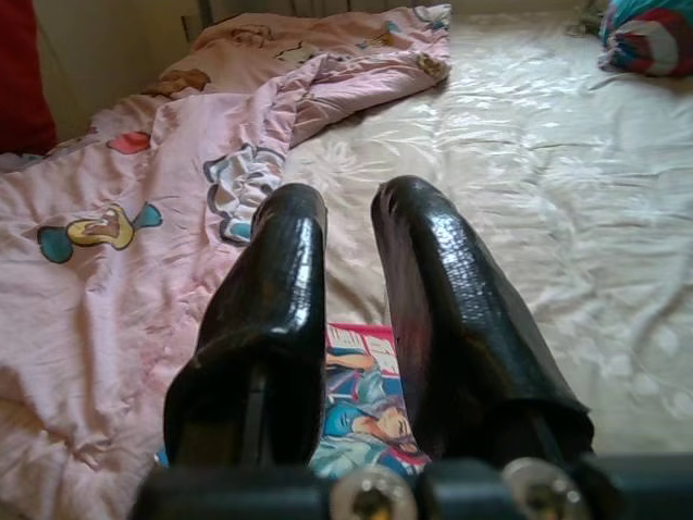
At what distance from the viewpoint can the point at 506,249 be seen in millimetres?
491

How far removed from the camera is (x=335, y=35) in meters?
1.14

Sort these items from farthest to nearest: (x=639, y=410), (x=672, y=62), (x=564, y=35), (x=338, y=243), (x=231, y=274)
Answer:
(x=564, y=35) > (x=672, y=62) > (x=338, y=243) > (x=639, y=410) > (x=231, y=274)

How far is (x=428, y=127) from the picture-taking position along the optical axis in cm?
74.6

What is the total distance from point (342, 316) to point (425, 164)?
32.5cm

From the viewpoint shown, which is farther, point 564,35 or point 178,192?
point 564,35

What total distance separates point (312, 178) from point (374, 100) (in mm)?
263

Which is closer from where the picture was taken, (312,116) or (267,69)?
(312,116)

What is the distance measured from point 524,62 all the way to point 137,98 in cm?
83.8

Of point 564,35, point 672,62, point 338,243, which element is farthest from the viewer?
point 564,35

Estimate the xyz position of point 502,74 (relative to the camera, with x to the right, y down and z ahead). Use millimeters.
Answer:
(331, -396, 922)

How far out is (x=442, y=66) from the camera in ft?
2.83

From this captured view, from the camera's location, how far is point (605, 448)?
1.036ft

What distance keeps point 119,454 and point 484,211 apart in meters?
0.46

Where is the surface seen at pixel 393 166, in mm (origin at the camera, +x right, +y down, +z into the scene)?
(68, -139, 650)

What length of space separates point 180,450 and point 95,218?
0.51 meters

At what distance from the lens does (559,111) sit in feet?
2.53

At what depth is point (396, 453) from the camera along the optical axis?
307 millimetres

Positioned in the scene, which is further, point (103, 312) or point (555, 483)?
point (103, 312)

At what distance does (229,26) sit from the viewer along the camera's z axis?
1166 mm

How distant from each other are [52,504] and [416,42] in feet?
3.54

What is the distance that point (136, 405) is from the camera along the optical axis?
0.33 meters

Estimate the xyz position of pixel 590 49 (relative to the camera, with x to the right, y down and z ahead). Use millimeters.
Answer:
(565, -489, 1000)
